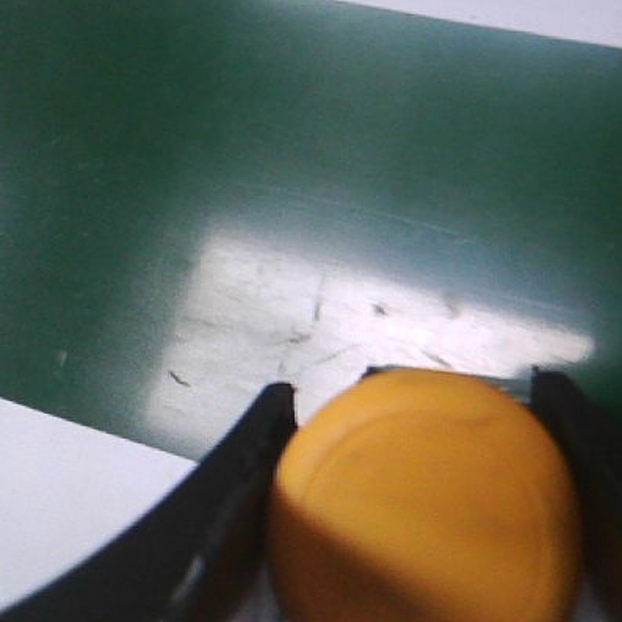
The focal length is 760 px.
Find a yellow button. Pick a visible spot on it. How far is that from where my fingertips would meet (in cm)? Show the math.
Where the fingertips would meet: pixel (423, 438), depth ≈ 11.7 cm
Yellow button: pixel (425, 500), depth ≈ 8.6 cm
Forward = object depth - fingertip depth = 8.6 - 11.7 = -3.1 cm
Right of the fingertips ≈ 0.0 cm
Down from the fingertips ≈ -0.2 cm
Distance = √(forward² + right² + down²) = √((-3.1)² + 0.0² + (-0.2)²) = 3.1 cm
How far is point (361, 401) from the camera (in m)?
0.10
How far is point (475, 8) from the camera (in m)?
0.31
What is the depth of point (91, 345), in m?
0.24
